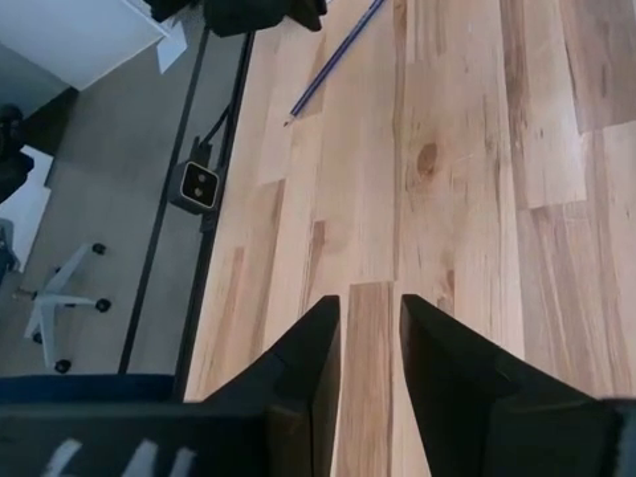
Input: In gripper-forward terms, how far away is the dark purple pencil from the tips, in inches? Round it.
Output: Approximately 16 inches.
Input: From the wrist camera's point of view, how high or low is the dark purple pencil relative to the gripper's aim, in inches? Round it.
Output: Approximately 4 inches up.
